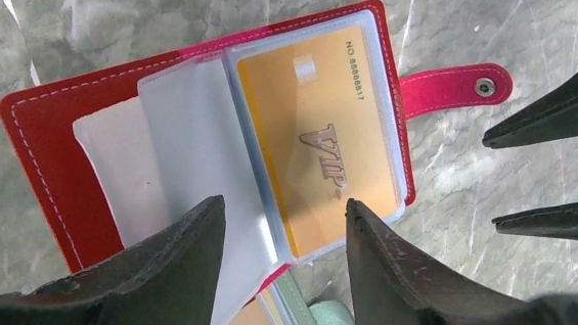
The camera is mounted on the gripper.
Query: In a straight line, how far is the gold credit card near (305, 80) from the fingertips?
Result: 5.3 cm
